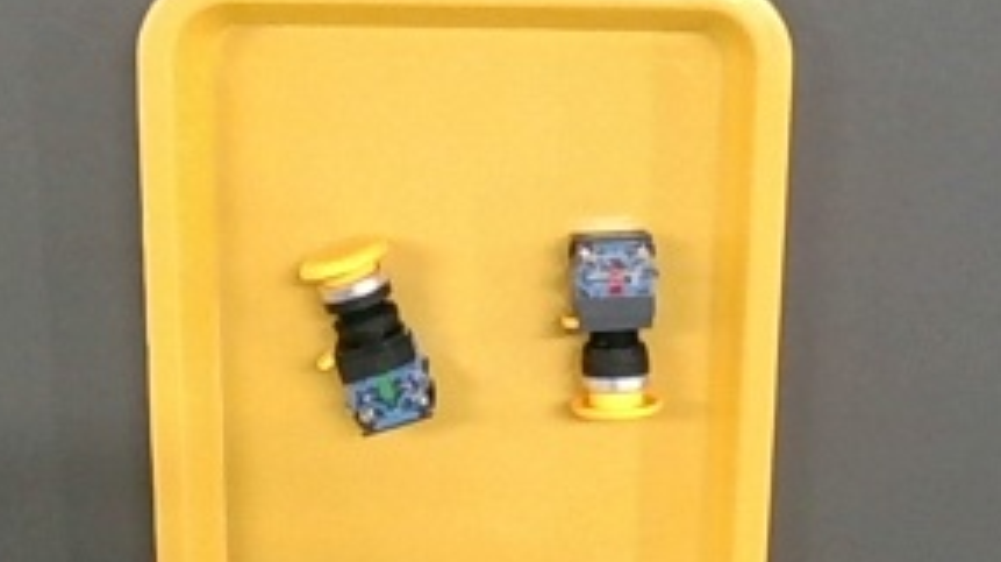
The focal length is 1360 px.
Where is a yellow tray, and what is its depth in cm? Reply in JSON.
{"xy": [448, 113], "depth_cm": 57.6}
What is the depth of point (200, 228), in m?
0.572
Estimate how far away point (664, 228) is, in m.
0.586
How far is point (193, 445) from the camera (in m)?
0.582
